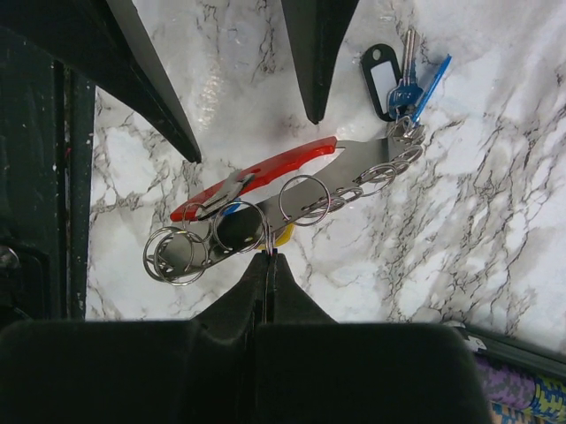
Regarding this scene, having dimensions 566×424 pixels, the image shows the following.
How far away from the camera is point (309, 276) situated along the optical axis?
30.7 cm

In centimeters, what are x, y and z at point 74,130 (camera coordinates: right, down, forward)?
(-16.4, -6.5, 26.8)

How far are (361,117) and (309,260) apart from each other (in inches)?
4.95

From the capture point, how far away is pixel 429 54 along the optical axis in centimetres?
21.3

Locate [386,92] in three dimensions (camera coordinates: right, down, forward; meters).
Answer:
(0.066, -0.079, 0.226)

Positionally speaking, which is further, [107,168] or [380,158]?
[107,168]

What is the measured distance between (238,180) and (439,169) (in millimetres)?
146

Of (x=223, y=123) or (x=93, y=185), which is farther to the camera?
(x=93, y=185)

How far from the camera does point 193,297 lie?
33.5 cm

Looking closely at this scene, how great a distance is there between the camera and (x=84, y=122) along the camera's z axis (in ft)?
0.863

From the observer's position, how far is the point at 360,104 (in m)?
0.232

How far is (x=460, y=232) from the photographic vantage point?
27.0 cm

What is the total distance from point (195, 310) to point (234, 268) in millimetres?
71

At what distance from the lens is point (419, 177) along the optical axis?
0.252 metres

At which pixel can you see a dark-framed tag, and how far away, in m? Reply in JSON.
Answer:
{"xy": [381, 79], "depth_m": 0.222}

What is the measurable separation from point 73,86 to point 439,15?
252 millimetres

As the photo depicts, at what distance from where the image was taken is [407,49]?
0.213m

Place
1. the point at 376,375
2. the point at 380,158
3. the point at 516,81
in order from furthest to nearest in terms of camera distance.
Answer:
the point at 516,81, the point at 380,158, the point at 376,375
